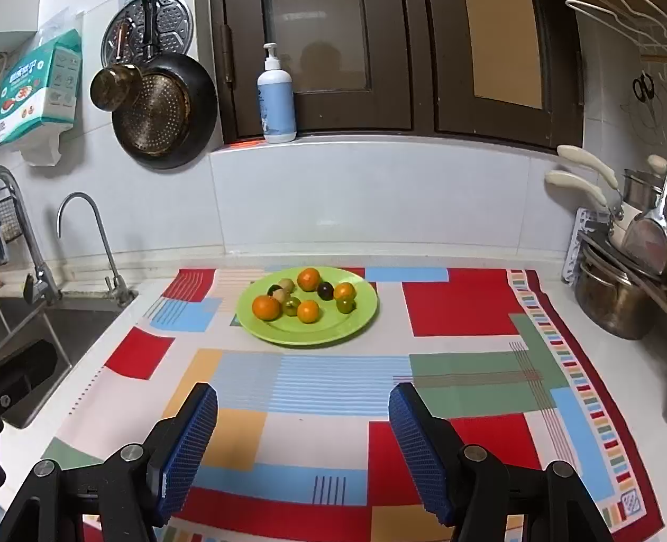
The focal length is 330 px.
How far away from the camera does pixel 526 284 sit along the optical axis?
1.803 ft

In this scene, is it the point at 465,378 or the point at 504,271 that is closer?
the point at 465,378

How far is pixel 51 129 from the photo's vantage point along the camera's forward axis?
0.416 meters

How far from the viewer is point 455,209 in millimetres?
554

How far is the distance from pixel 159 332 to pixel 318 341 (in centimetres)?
26.1

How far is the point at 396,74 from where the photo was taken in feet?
1.673

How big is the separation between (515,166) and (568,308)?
0.274 m

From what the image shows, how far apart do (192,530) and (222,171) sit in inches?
21.36

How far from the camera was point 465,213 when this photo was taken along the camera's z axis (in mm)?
557

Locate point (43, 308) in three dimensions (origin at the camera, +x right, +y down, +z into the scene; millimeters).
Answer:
(-725, 75, 574)

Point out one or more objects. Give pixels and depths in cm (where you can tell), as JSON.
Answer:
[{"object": "patchwork cloth", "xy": [351, 385], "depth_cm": 36.6}, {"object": "bench", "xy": [467, 253], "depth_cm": 58.2}, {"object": "pot rack", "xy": [626, 274]}, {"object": "fruits", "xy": [308, 313], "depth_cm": 46.1}, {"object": "green plate", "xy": [351, 328], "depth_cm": 43.9}]

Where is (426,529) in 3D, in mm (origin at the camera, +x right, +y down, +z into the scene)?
(86, 215, 204)

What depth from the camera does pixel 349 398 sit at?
1.144 feet

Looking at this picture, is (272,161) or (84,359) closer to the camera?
(84,359)

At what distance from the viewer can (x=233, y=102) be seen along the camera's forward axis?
1.793 ft

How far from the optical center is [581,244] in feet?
1.664

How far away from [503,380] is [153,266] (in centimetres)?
68.2

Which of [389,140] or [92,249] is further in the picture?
[92,249]
